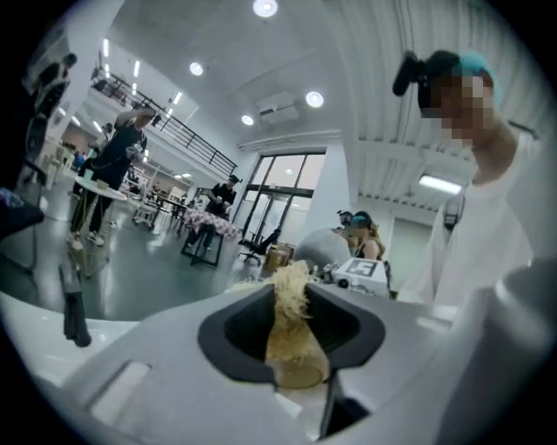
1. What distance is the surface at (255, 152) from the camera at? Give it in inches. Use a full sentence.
The depth of the surface at (255, 152) is 241.5 in.
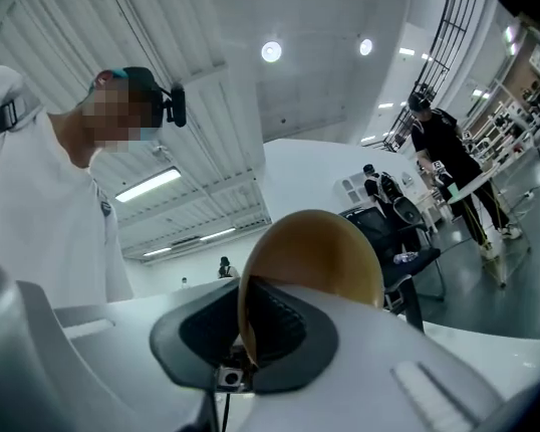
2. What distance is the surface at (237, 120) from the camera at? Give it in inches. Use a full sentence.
The depth of the surface at (237, 120) is 75.0 in.
